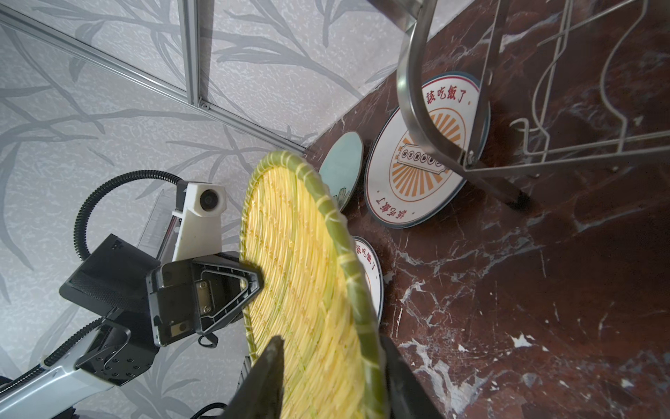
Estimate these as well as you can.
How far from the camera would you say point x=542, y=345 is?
172 millimetres
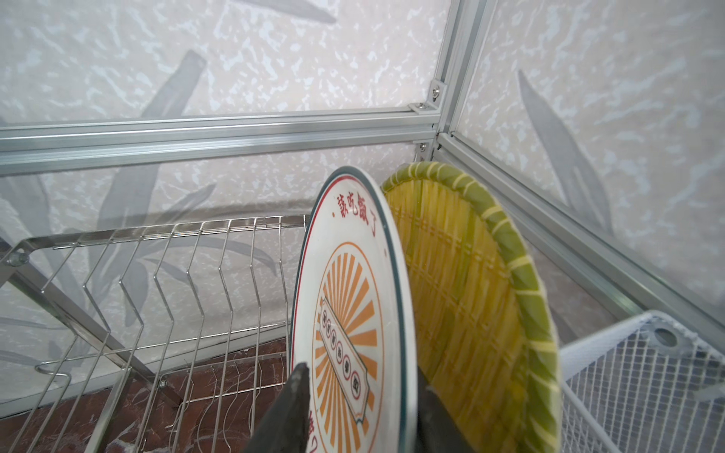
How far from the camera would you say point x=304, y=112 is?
292 millimetres
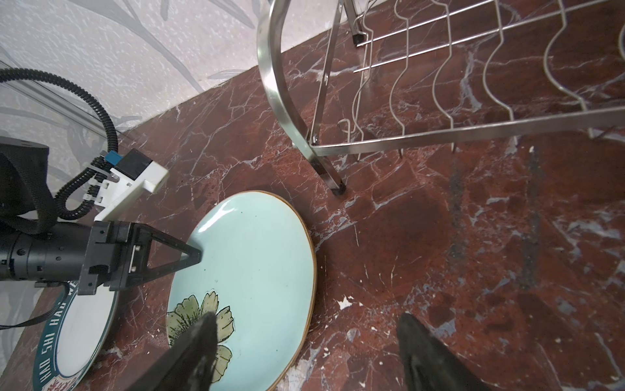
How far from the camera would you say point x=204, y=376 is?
81 millimetres
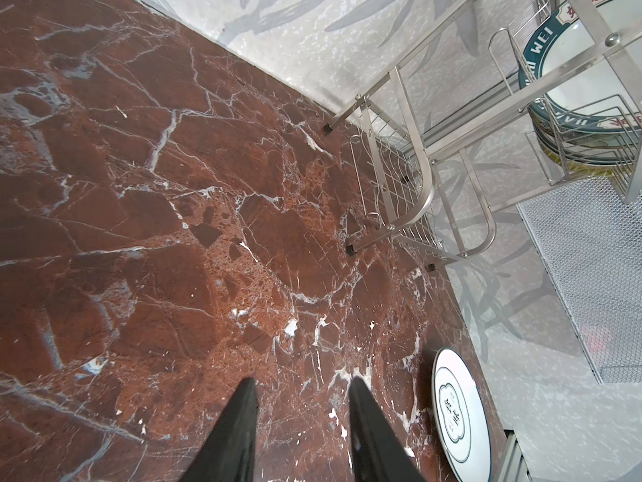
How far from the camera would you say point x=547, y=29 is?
382 millimetres
